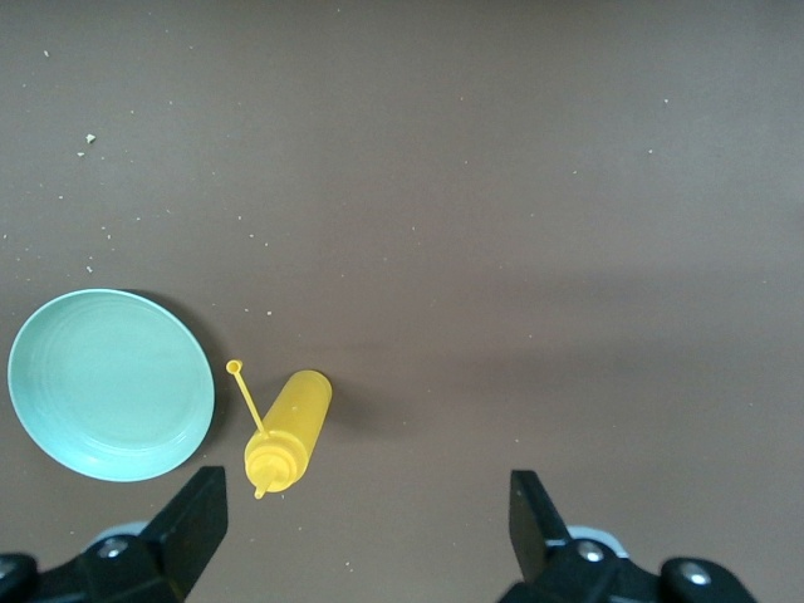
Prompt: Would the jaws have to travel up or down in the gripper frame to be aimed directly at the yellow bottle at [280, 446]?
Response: down

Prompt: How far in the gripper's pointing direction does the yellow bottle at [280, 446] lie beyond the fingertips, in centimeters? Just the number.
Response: 18.2

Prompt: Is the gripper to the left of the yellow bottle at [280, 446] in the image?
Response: No

